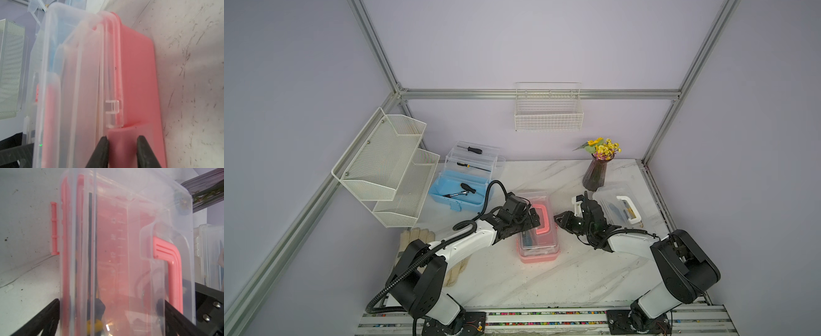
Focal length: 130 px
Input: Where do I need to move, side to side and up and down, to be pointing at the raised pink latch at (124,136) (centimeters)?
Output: 0.2 to the right, then 0.9 up
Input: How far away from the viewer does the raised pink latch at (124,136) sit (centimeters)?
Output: 9.0
